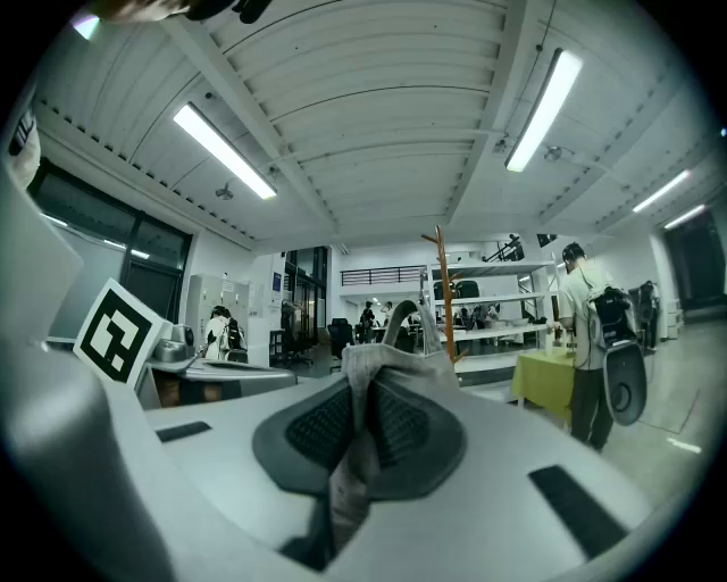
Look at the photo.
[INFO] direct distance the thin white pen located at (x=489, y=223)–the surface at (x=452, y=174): Not visible.
